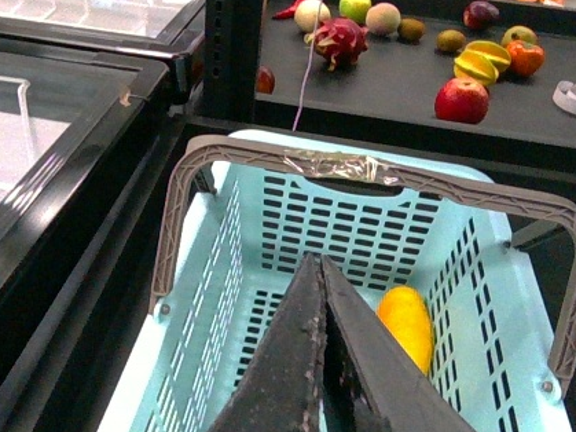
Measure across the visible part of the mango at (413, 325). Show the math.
True span ≈ 8.5 cm
Edge pixels: (387, 290), (433, 352)
Span in pixels = √((433 - 387)² + (352 - 290)²) = 77 px
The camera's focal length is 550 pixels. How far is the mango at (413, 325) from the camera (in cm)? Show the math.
Depth = focal length × true span / span in pixels = 550 × 8.5 / 77 = 60.7 cm
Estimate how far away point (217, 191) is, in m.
0.519
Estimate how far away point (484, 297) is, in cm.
49.0
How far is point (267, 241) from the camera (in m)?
0.665
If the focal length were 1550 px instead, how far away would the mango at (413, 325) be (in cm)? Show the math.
Depth = focal length × true span / span in pixels = 1550 × 8.5 / 77 = 171.1 cm
